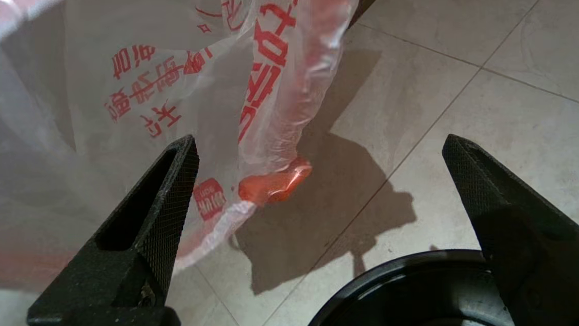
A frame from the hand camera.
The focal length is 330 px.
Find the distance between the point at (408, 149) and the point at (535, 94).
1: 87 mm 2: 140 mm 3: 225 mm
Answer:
3
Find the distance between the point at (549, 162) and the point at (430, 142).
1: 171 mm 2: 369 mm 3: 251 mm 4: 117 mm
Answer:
1
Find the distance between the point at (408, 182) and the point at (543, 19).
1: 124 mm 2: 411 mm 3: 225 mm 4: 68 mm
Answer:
2
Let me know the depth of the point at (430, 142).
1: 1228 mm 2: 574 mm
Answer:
2
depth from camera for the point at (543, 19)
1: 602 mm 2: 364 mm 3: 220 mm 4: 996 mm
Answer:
1
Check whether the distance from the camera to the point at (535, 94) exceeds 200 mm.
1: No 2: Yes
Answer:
2
